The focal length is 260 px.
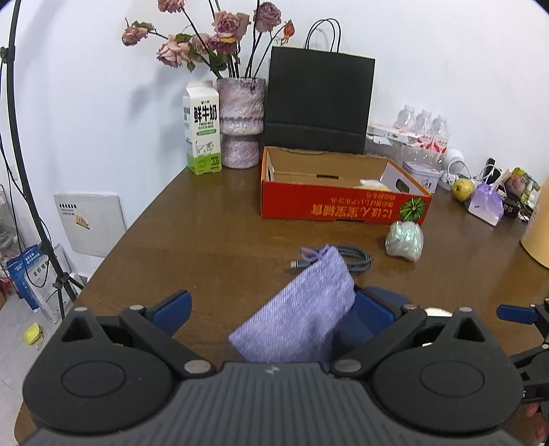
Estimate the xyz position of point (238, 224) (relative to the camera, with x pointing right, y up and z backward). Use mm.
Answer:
(-59, 7, -431)

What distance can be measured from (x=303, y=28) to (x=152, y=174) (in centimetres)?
66.4

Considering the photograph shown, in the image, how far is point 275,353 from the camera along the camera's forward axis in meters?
0.184

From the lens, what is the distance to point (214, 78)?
2.063 ft

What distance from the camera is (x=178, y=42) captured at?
40.3 centimetres

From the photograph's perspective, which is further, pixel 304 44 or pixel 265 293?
pixel 304 44

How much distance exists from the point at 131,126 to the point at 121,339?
33.04 inches

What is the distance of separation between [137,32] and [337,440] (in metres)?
0.696

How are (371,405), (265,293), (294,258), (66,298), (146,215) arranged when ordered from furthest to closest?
(66,298)
(146,215)
(294,258)
(265,293)
(371,405)

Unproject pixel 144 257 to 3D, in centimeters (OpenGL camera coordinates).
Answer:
(-19.0, -4.3, -34.3)

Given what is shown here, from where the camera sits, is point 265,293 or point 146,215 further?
point 146,215

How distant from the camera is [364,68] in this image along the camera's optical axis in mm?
489

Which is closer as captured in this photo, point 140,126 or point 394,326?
point 394,326

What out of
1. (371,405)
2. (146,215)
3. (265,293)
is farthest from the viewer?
(146,215)

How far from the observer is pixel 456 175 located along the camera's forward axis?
667 mm

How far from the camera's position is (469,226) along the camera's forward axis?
0.477 meters

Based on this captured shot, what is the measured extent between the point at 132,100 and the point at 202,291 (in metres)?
0.709

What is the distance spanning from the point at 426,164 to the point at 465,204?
0.569 feet

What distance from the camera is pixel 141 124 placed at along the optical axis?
703 mm

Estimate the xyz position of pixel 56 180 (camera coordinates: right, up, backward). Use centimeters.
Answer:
(-96.1, 21.3, -81.7)

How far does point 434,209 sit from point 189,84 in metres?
0.662

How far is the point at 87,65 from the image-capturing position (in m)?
0.574

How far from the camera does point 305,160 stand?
0.614 metres
